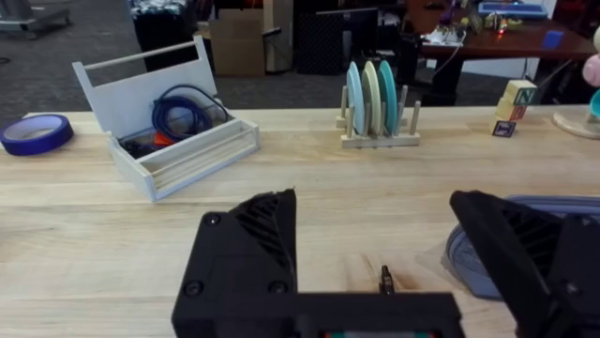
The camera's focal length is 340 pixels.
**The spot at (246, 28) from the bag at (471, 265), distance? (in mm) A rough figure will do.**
~3018 mm

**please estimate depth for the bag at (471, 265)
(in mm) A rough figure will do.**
~328 mm

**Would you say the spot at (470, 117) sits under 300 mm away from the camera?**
No

